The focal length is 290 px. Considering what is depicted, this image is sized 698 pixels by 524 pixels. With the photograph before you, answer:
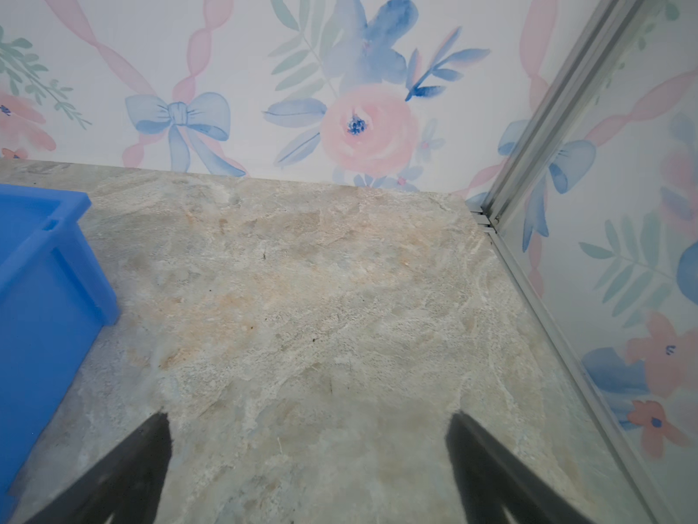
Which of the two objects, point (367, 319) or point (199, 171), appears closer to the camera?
point (367, 319)

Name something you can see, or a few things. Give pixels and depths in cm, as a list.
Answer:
- bin (3, 294): 14.2 cm

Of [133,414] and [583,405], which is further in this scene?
[583,405]

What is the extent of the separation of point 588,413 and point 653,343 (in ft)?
0.323

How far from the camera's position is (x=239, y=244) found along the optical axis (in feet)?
1.142

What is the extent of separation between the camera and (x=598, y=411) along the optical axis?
0.339 metres

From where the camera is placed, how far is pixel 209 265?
319mm

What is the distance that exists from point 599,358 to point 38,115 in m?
0.774

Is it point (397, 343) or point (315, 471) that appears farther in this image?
point (397, 343)

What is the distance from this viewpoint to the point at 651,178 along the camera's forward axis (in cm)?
33.8

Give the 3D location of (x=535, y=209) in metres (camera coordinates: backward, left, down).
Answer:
(-0.475, -0.272, -0.073)

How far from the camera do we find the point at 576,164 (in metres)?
0.416

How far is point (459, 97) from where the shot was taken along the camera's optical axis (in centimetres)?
41.9

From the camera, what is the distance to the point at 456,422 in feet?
0.319

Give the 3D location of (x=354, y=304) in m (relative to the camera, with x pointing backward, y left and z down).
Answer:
(-0.324, -0.002, 0.043)

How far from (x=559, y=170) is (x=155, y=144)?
1.885ft

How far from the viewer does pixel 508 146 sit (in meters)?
0.477

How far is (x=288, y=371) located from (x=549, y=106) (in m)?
0.460
